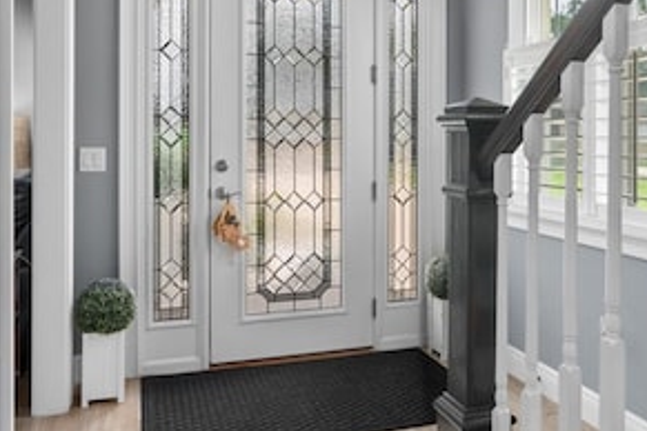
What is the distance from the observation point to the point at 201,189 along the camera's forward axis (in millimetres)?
3332

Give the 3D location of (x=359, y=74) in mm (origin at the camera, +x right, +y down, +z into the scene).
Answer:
(185, -733, 3469)

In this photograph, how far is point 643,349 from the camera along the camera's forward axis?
2493 mm

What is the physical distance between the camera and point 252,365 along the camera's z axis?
11.5 feet

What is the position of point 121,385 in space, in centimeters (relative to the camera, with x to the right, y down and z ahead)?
(-85, 70, 307)

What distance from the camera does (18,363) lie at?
3434mm

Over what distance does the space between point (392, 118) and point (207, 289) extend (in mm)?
1268

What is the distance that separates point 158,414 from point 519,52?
2239 mm

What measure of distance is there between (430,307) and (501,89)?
1184 mm

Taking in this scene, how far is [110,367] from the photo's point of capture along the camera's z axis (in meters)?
3.03

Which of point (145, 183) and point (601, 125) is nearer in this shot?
point (601, 125)

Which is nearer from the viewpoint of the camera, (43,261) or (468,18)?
(43,261)

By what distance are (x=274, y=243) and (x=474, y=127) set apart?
2.05m

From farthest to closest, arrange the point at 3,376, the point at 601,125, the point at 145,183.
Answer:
the point at 145,183
the point at 601,125
the point at 3,376

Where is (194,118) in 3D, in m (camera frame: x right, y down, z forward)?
(-0.61, -0.47, 3.28)

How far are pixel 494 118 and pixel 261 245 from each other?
209 centimetres

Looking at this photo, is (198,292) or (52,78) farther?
(198,292)

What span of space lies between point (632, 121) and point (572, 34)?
1.34 meters

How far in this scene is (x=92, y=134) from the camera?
3132 millimetres

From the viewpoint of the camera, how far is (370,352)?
3677 millimetres

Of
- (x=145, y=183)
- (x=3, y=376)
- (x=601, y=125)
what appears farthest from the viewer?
(x=145, y=183)

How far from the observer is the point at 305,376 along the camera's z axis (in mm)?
3349

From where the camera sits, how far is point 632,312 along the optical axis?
8.30 ft
